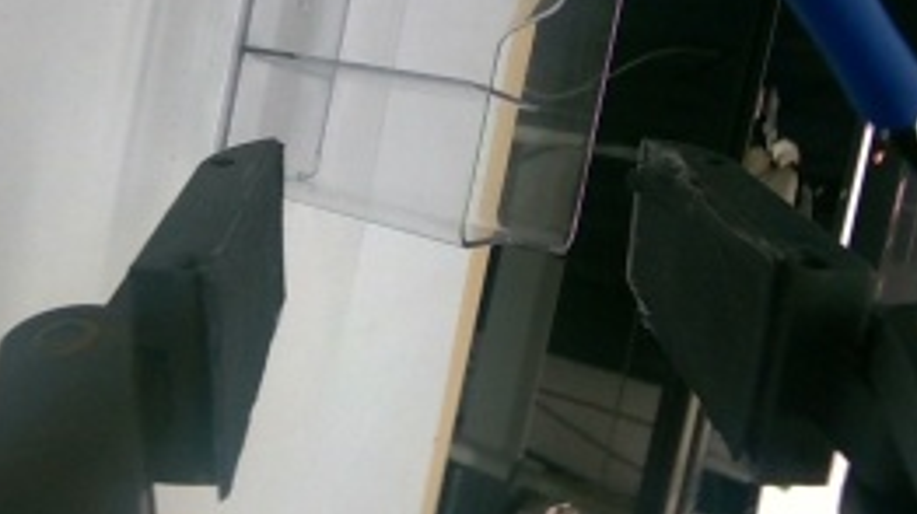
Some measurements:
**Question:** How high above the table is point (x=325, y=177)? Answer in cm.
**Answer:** ~4.0 cm

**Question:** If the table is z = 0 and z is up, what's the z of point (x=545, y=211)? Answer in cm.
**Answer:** ~8.9 cm

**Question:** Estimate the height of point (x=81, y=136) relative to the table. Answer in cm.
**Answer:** ~0.0 cm

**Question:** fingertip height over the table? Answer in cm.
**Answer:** ~11.4 cm

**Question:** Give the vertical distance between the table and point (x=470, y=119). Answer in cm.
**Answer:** ~8.2 cm

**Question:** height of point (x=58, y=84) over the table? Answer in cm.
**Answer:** ~0.0 cm

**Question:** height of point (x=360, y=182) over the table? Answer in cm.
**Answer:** ~5.2 cm

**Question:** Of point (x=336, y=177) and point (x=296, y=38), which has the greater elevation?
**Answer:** point (x=336, y=177)

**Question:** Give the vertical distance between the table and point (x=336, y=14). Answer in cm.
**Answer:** ~3.4 cm

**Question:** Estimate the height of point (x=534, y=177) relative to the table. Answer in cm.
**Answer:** ~8.2 cm

